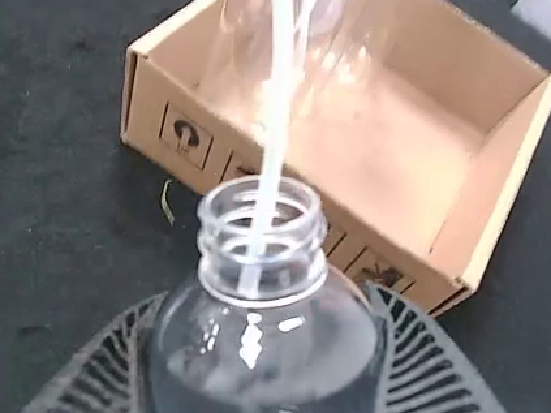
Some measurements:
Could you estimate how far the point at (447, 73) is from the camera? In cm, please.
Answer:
About 33.6cm.
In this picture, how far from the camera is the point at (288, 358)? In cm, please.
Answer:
About 10.6cm.
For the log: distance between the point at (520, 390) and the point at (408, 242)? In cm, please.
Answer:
About 8.2cm.
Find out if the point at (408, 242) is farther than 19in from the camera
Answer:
No.
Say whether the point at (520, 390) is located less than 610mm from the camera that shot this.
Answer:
Yes.
